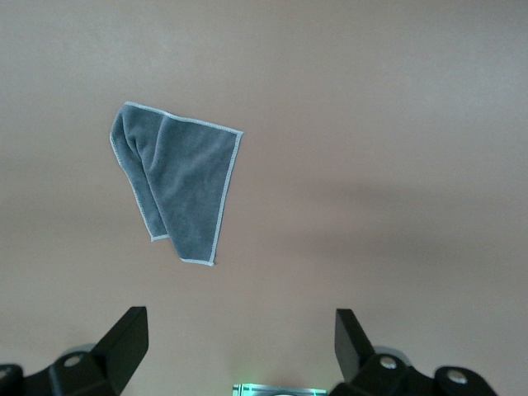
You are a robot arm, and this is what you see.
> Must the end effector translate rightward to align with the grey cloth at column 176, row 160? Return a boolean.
false
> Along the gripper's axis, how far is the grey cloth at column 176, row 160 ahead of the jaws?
about 0.369 metres
